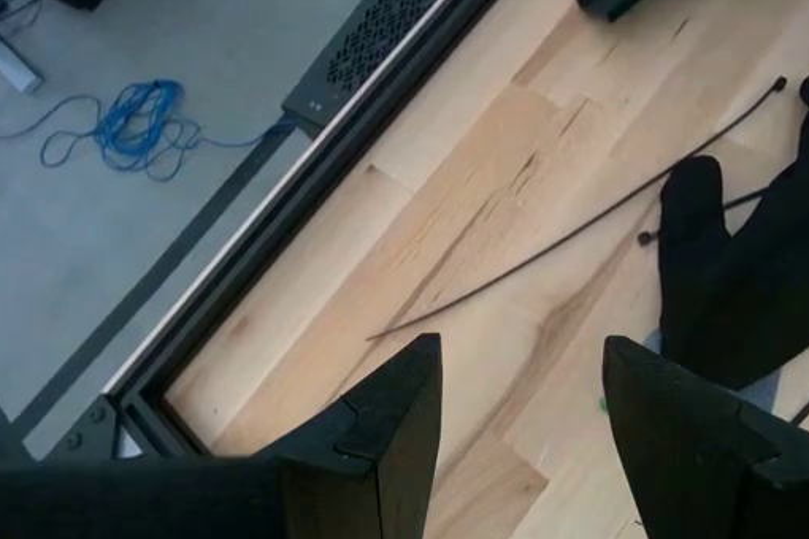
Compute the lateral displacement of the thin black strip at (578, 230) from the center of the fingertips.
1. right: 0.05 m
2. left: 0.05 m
1
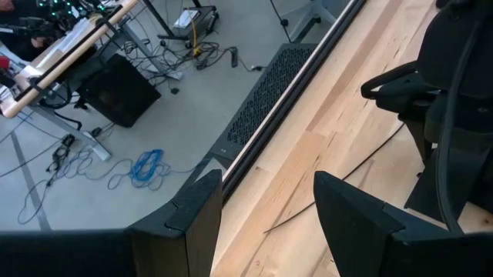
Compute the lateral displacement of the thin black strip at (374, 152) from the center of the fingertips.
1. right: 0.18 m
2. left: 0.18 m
1
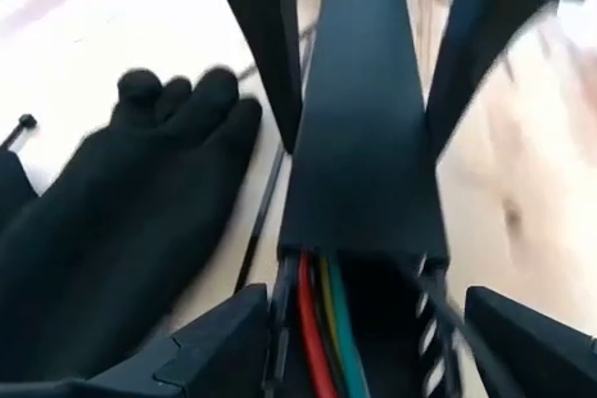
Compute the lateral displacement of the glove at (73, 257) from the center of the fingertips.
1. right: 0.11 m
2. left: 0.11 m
2
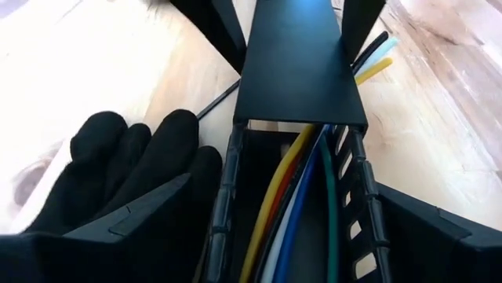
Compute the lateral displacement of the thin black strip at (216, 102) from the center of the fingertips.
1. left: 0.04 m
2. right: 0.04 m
1
